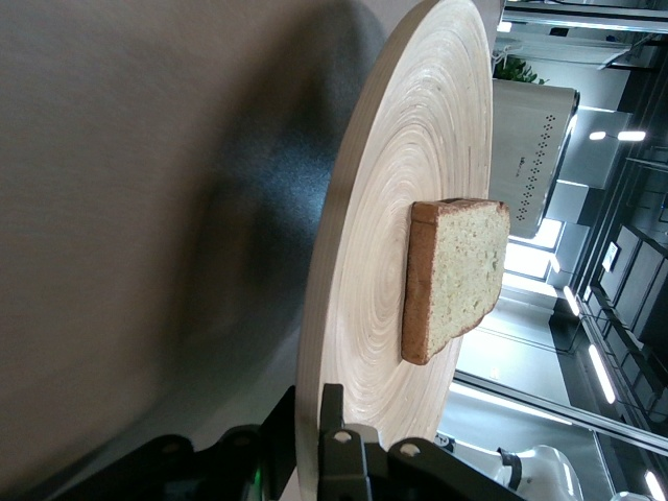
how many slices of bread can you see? just one
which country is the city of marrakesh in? marrakesh is in morocco.
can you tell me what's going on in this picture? a gripper's black fingers are by a round, pale wooden board with a piece of bread on it, in a room with bright ceiling lights.
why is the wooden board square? it isn't square, the board is round.
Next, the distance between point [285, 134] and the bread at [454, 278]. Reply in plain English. 18.0 cm
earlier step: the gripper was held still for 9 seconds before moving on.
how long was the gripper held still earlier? it was held still for 9 seconds.
